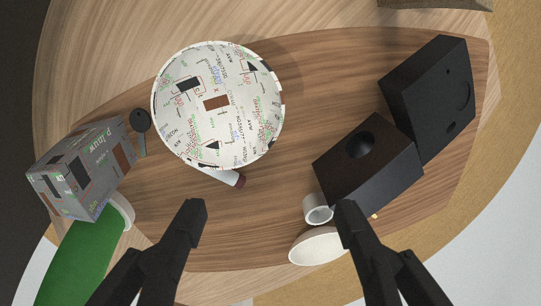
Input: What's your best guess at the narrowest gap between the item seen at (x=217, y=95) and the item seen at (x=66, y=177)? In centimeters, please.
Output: 6.1 cm.
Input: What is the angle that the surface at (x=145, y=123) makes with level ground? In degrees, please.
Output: 0°.
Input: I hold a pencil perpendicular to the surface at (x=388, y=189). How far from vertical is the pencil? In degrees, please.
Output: 0°.
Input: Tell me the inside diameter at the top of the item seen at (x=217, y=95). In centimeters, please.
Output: 9.6 cm.
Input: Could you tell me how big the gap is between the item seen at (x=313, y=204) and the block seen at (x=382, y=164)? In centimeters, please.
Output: 1.4 cm.
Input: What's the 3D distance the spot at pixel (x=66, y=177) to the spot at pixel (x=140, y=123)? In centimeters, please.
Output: 9.3 cm.
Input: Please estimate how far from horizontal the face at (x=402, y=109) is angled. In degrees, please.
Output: 90°.
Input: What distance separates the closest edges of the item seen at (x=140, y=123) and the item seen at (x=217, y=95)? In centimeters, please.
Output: 3.3 cm.
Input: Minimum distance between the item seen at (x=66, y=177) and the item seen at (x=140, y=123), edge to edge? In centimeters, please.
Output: 0.8 cm.
